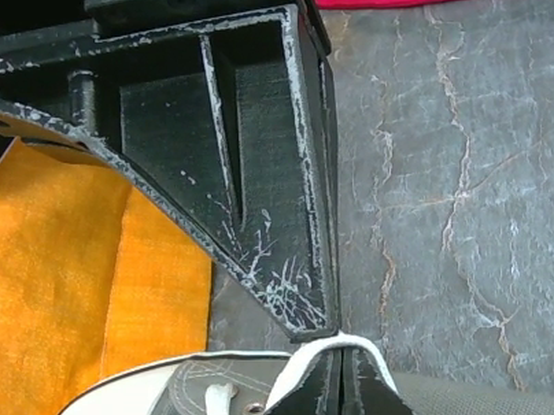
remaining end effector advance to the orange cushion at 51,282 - 6.4 cm
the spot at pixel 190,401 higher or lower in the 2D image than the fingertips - lower
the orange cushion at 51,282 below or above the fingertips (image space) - above
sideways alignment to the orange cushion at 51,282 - left: 12.4 cm
